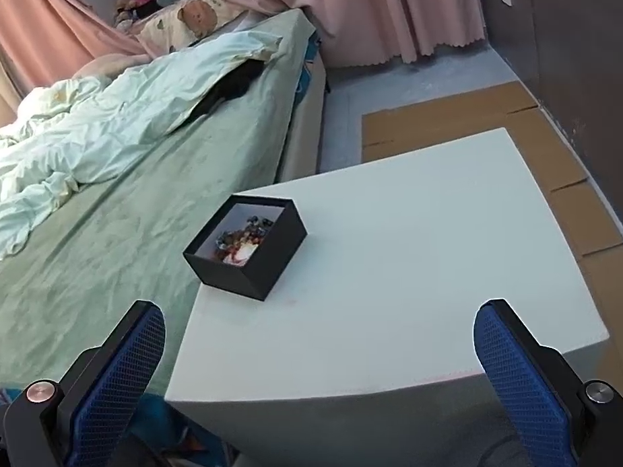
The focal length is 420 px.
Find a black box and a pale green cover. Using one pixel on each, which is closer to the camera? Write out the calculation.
Black box: pixel (252, 276), depth ≈ 44.7 cm
Pale green cover: pixel (110, 249), depth ≈ 66.7 cm
Compare the depths: 44.7 < 66.7
Answer: black box
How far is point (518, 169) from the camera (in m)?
0.48
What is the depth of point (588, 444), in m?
0.05
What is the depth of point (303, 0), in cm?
172.8
